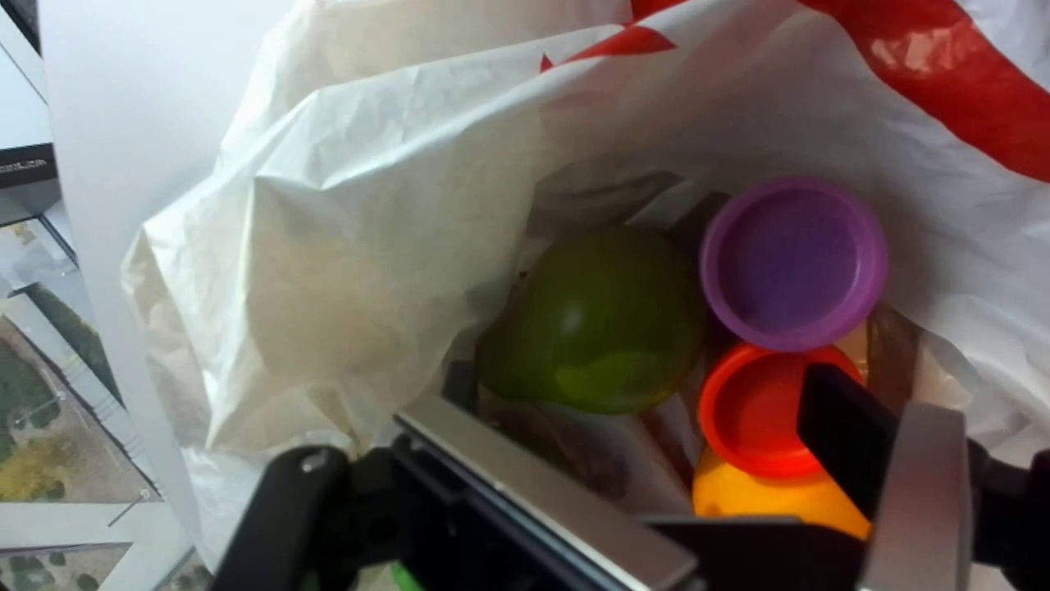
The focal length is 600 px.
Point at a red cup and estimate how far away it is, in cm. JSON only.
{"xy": [750, 410], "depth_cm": 19.8}
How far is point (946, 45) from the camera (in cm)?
13.8
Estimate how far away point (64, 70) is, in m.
0.25
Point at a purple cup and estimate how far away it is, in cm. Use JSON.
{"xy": [795, 263], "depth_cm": 17.3}
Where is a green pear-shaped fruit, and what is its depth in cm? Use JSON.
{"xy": [599, 320], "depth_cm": 18.0}
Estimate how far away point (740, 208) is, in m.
0.17
